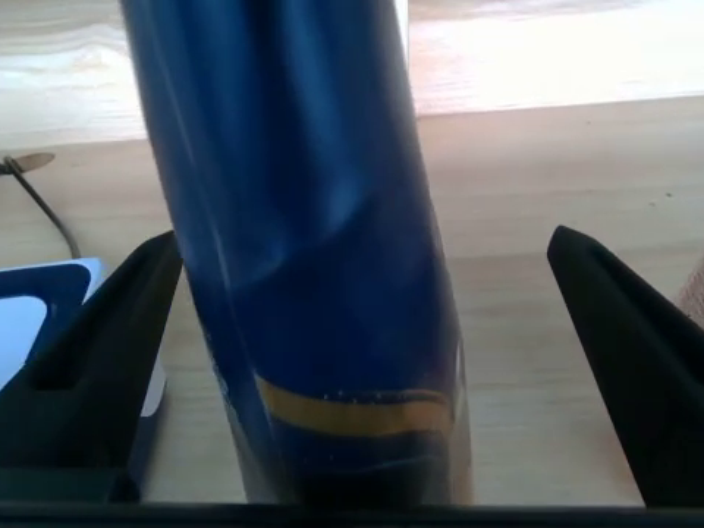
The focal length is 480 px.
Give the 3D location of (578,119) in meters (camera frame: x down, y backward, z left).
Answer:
(-0.118, -0.399, -0.184)

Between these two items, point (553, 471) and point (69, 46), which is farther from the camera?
point (69, 46)

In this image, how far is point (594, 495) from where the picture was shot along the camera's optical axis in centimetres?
15.8

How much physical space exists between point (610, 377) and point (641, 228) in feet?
0.70

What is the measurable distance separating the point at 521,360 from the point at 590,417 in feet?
0.11

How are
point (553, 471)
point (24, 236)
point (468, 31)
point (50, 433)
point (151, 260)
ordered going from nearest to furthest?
point (50, 433)
point (151, 260)
point (553, 471)
point (24, 236)
point (468, 31)

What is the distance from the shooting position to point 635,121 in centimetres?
38.9

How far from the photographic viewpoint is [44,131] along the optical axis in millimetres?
462

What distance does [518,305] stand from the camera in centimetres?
23.2

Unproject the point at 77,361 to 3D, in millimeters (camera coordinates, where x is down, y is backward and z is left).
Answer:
(16, -78, 45)

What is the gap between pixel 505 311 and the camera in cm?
22.9

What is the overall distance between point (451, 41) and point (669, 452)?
381 millimetres

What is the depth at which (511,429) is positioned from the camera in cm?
18.0

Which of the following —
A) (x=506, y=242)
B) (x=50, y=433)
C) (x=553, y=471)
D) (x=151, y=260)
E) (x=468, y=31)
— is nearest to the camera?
(x=50, y=433)

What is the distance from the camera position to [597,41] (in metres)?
0.40

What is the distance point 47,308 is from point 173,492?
0.252 feet

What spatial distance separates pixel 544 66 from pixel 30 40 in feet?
1.47

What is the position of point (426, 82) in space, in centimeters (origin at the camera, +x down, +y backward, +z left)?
(-15.5, -41.6, -6.3)

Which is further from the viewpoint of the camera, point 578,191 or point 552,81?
point 552,81

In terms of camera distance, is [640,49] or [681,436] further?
[640,49]

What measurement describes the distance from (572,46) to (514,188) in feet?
0.54

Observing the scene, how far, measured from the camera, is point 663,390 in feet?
0.27

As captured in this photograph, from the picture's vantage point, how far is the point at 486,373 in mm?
201
